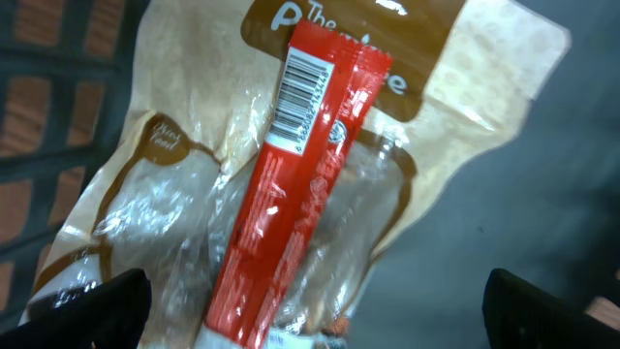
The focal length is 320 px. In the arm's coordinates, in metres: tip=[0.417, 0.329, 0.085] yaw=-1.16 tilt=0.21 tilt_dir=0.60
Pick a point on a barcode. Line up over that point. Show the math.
Barcode: pixel (308, 71)
Where the gripper would land: (312, 234)
Offset right in the picture ≈ -0.003 m
Offset up in the picture ≈ 0.064 m
Picture right, in the arm's axes = (cos(yaw), sin(yaw)) = (cos(-1.16), sin(-1.16)) = (0.399, -0.917)
Picture up, in the arm's axes = (-sin(yaw), cos(yaw)) = (0.917, 0.399)
Move = offset right × picture right + offset up × picture up = -0.003 × (0.399, -0.917) + 0.064 × (0.917, 0.399) = (0.057, 0.028) m
New position = tip + move = (0.417, 0.329) + (0.057, 0.028) = (0.474, 0.357) m
Length of the move = √(0.057² + 0.028²) = 0.064 m
Lined up before moving (within 0.02 m)? 0.064 ≥ 0.02, so no
